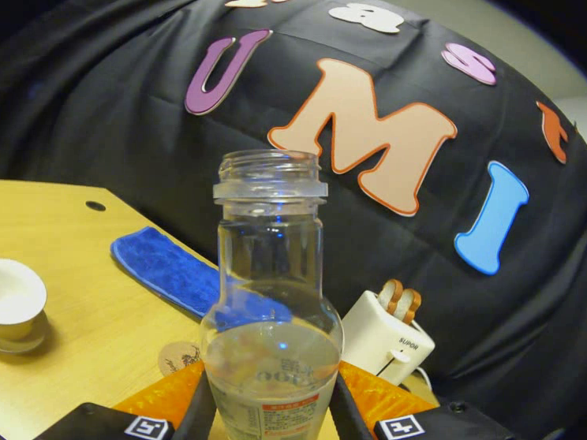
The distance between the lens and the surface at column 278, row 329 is 0.085 metres.
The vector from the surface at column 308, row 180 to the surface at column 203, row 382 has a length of 0.116 metres.
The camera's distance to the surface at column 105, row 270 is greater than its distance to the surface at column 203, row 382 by 0.239 metres.
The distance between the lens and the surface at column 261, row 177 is 0.087 metres.
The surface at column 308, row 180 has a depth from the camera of 0.091 metres.
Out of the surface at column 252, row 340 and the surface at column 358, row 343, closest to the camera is the surface at column 252, row 340.
